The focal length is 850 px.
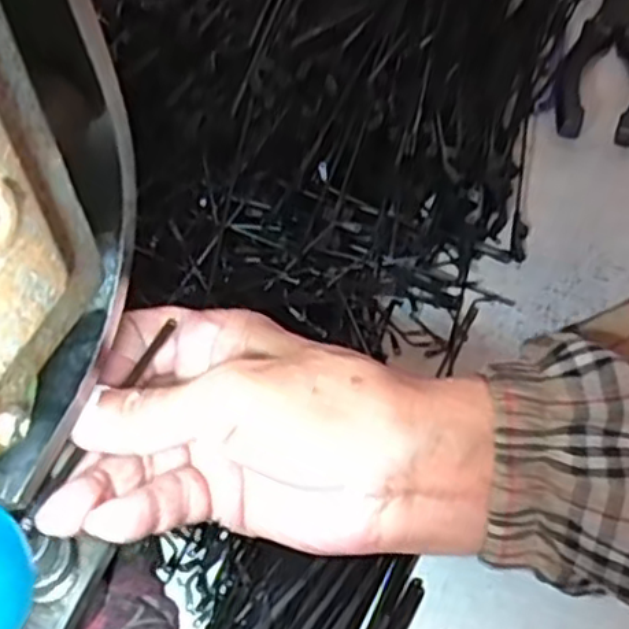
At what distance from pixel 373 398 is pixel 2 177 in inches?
5.18

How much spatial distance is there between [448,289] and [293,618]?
17.0 centimetres

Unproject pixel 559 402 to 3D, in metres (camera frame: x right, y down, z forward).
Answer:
(0.076, 0.027, 0.260)

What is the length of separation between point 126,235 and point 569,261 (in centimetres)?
23.1

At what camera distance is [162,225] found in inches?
15.24

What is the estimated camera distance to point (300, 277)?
14.86 inches

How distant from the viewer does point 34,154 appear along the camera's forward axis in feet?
0.58

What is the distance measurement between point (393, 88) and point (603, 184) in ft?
0.39

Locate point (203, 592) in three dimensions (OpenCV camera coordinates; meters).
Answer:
(-0.041, 0.102, 0.307)

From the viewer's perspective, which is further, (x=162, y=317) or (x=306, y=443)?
(x=162, y=317)

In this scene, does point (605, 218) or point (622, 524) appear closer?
point (622, 524)

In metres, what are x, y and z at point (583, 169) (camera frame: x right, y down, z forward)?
(0.140, -0.075, 0.443)

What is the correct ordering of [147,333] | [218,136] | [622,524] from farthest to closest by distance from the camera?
[218,136]
[147,333]
[622,524]

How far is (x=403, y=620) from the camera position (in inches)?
11.59

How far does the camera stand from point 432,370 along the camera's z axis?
0.37 meters

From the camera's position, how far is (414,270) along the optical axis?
0.39 metres

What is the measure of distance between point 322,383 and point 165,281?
13.5cm

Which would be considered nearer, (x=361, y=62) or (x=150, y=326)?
(x=150, y=326)

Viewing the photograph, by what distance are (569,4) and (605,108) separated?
92mm

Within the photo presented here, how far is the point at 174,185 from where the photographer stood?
386 mm

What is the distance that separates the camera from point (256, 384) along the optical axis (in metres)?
0.26

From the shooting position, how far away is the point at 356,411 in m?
0.26

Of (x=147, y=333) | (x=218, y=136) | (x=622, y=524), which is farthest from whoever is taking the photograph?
(x=218, y=136)
